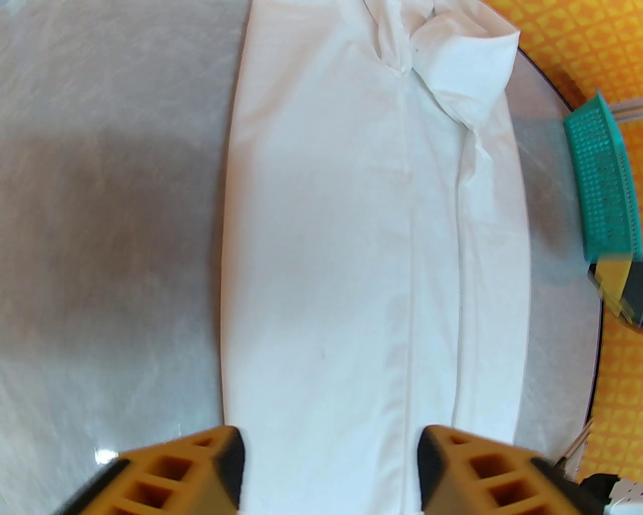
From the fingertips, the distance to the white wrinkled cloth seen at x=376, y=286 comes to 12.6 centimetres.
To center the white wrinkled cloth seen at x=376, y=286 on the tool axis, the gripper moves 4.4 centimetres to the right and 2.3 centimetres down.
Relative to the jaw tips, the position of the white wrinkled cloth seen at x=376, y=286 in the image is higher.
